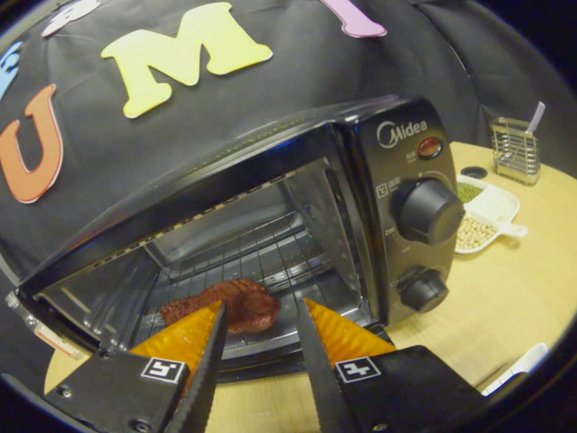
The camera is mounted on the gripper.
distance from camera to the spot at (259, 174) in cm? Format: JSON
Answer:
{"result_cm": 9.1}
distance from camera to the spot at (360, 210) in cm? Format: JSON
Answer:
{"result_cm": 10.2}
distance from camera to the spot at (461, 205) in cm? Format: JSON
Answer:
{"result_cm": 8.8}
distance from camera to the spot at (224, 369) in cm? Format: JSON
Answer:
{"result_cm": 14.7}
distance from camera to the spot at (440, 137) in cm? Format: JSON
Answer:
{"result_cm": 8.7}
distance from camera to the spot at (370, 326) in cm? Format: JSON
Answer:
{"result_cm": 14.8}
